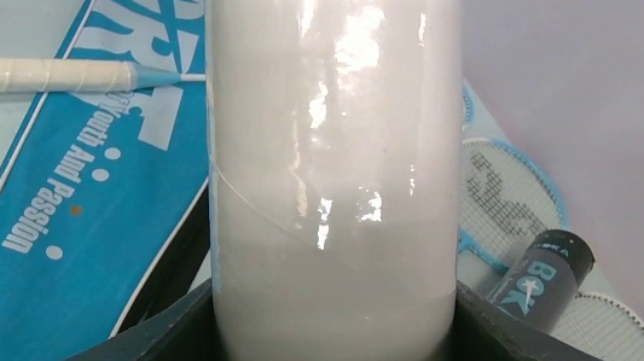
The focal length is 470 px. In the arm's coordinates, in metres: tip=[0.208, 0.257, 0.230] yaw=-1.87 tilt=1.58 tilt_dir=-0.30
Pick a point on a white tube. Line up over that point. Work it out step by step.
White tube: pixel (334, 36)
Spot straight below the gripper: (333, 286)
Gap right in the picture ≈ -0.034 m
Gap up in the picture ≈ 0.002 m
Picture right, in the arm's axes = (cos(yaw), sin(yaw)) = (cos(-1.87), sin(-1.87)) = (-0.295, -0.956)
Picture up, in the arm's axes = (-sin(yaw), cos(yaw)) = (0.956, -0.295)
Move = gap right · picture right + gap up · picture up = -0.034 · (-0.295, -0.956) + 0.002 · (0.956, -0.295) = (0.012, 0.032) m
Goal = tip + move = (0.208, 0.257) + (0.012, 0.032) = (0.220, 0.289) m
Length of the move = √(0.012² + 0.032²) = 0.034 m
Lined up to begin with (within 0.02 m)? 0.034 ≥ 0.02, so no
